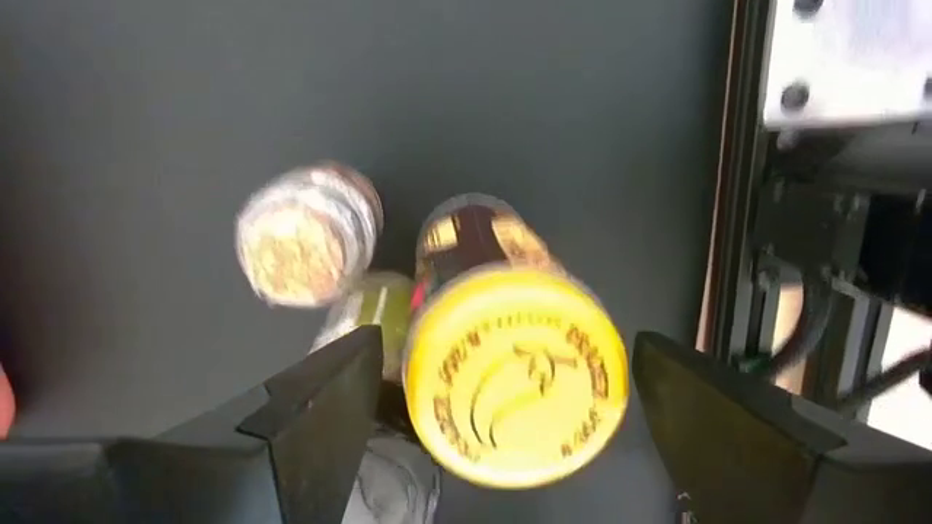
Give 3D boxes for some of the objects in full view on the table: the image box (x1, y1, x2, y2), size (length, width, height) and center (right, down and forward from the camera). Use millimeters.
- clear plastic container: [236, 162, 383, 307]; [38, 38, 59]; [-49, -14, 166] mm

